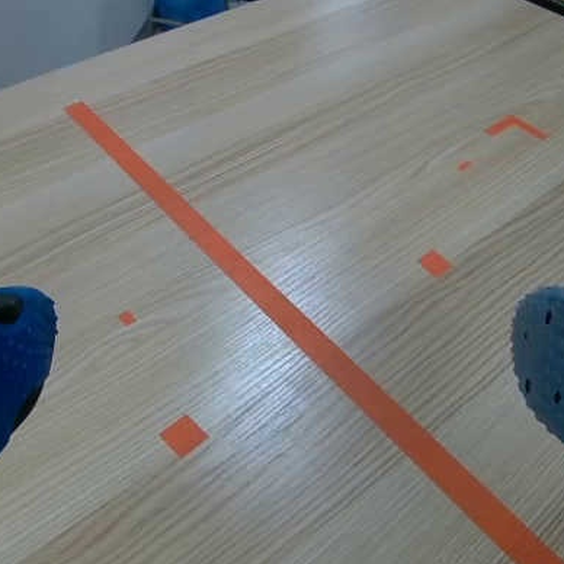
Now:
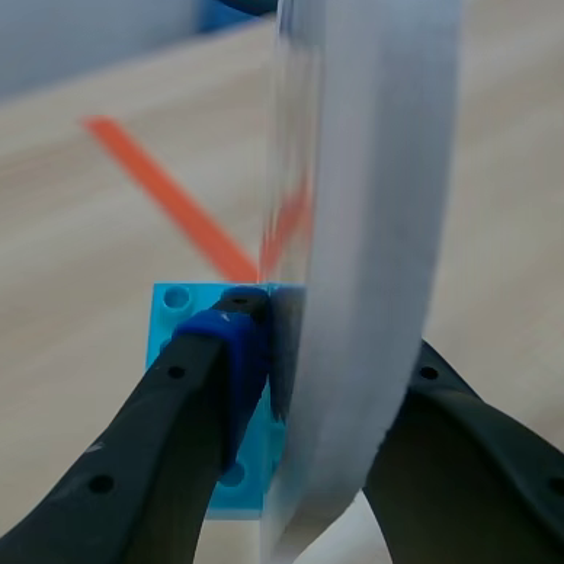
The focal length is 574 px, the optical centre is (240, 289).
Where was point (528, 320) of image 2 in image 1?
[387, 248]
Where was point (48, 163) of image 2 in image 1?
[42, 144]
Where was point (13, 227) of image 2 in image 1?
[22, 193]
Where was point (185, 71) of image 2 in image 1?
[144, 66]
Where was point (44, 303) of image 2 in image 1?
[51, 246]
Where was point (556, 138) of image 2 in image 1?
[426, 118]
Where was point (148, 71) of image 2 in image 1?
[115, 66]
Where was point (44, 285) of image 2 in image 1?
[50, 234]
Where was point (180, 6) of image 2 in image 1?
out of view
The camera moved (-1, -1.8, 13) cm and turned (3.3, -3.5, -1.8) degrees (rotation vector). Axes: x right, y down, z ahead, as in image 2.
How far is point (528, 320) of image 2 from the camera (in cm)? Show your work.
Same point in image 1: (387, 248)
Lens distortion: small
Without the rotation = (387, 248) rotated by (-3.3, 3.5, 1.8) degrees = (425, 286)
Shift in x = 425 − 528 = -103 px
Pixels from centre = 425 − 240 = 185 px
Depth = (focal length × move right − pixels from centre × move ahead) ÷ shift = (574 × (-1) − 185 × 13) ÷ (-103) = (-574 − 2405) ÷ (-103) = -2979 ÷ (-103) = 28.9 cm
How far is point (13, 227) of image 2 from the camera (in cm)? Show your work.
Same point in image 1: (22, 193)
Lens distortion: small
Without the rotation = (22, 193) rotated by (-3.3, 3.5, 1.8) degrees = (65, 222)
Shift in x = 65 − 13 = 52 px
Pixels from centre = 65 − 240 = -175 px
Depth = (focal length × move right − pixels from centre × move ahead) ÷ shift = (574 × (-1) − (-175) × 13) ÷ 52 = (-574 − (-2275)) ÷ 52 = 1701 ÷ 52 = 32.7 cm
